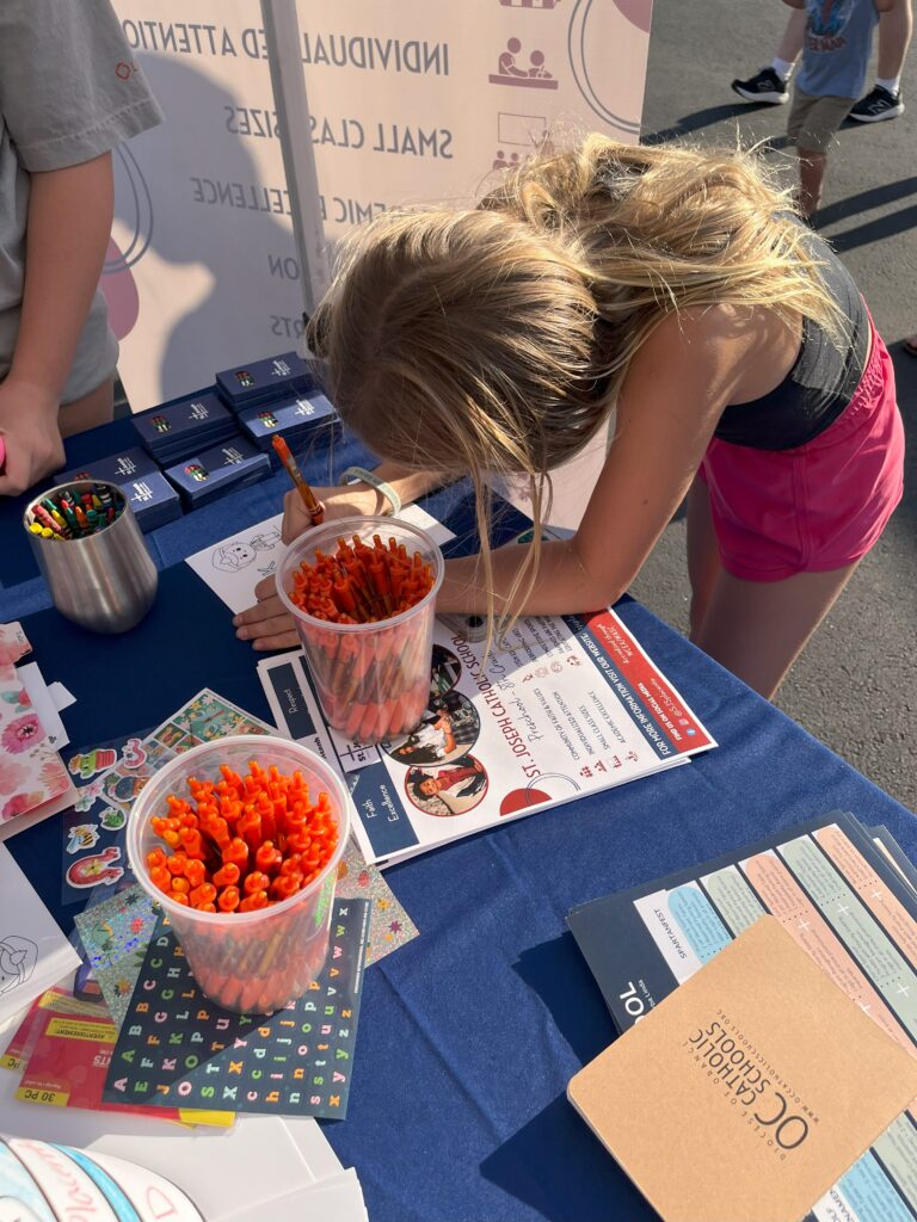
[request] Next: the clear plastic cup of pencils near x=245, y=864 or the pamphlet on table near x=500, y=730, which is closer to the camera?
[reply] clear plastic cup of pencils
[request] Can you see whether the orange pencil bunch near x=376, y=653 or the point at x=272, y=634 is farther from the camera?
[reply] point at x=272, y=634
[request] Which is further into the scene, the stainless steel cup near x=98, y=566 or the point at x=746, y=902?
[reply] stainless steel cup near x=98, y=566
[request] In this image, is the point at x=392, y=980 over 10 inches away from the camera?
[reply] Yes
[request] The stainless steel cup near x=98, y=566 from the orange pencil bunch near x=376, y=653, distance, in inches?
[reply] 8.7
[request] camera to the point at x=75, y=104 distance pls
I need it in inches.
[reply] 37.0
